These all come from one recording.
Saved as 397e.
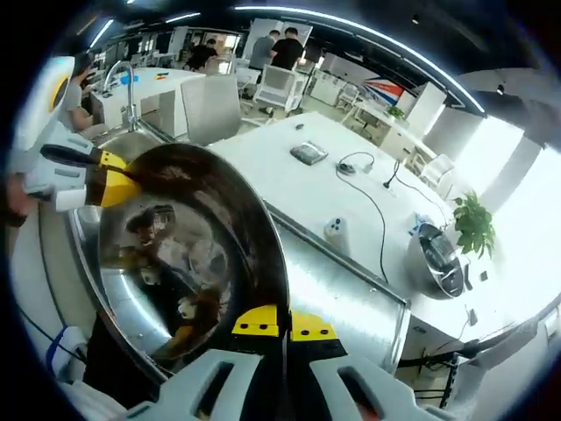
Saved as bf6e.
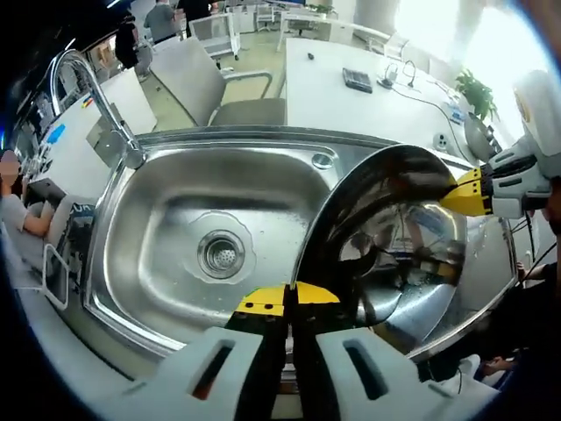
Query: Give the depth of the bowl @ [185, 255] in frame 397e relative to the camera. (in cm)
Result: 13.8 cm
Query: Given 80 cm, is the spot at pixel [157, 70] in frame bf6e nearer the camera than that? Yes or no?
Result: Yes
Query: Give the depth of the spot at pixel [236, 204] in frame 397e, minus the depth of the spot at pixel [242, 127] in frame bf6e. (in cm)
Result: -22.3 cm
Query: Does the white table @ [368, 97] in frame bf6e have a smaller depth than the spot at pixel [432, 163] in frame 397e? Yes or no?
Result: Yes
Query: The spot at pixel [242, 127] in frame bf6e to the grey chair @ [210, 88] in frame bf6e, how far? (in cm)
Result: 61.5 cm
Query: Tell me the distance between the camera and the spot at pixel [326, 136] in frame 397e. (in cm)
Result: 97.9 cm
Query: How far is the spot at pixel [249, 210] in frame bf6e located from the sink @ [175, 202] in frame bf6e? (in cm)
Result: 18.7 cm
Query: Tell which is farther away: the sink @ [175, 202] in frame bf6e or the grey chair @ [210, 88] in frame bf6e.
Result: The grey chair
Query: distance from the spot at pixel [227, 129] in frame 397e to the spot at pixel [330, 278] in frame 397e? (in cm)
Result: 112.0 cm
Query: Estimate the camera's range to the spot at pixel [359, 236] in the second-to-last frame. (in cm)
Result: 53.8 cm
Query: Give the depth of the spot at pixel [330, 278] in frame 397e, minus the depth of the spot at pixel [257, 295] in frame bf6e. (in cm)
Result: 27.7 cm
